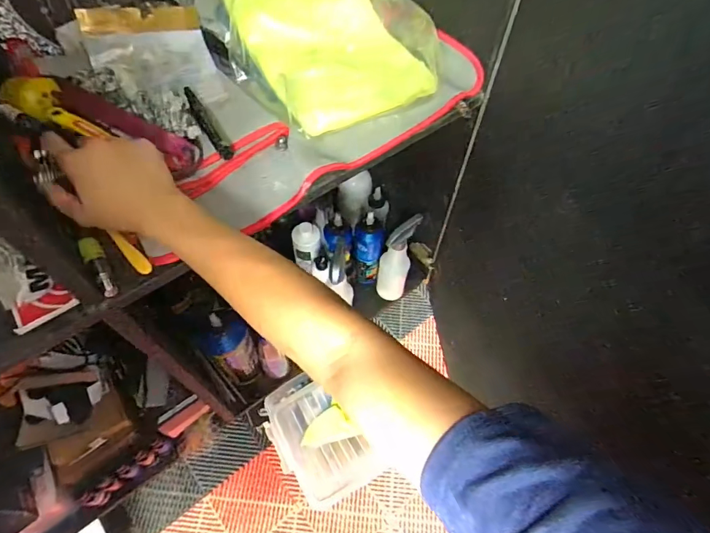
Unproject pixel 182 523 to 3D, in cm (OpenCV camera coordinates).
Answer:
(-51.5, 76.5, 123.1)

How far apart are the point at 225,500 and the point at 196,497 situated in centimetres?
8.8

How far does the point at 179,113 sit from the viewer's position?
1.575ft

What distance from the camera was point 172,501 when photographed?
49.13 inches

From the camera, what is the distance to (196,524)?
1.232m

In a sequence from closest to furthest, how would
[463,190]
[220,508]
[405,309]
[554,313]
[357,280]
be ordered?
[554,313] < [463,190] < [357,280] < [220,508] < [405,309]

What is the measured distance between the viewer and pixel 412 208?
925 mm

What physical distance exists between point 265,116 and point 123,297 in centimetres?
29.1

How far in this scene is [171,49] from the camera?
22.84 inches

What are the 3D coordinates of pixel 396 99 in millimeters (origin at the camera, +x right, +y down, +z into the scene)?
(55, -223, 550)

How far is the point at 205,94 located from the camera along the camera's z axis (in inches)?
22.14

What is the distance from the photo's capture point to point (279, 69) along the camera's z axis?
52.7 centimetres

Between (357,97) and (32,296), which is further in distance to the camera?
(357,97)

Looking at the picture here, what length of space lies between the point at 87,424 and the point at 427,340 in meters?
1.111

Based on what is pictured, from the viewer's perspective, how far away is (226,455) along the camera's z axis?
51.63 inches

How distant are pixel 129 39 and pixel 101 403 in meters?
0.582

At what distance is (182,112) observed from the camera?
476 mm

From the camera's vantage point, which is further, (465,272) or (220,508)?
(220,508)

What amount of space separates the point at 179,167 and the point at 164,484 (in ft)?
3.813

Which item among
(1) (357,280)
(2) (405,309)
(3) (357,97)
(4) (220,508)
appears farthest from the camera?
(2) (405,309)

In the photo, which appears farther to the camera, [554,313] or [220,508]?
[220,508]

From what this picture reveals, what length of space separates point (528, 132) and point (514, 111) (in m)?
0.049

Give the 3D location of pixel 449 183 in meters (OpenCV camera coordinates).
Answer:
(0.180, -0.159, 0.791)
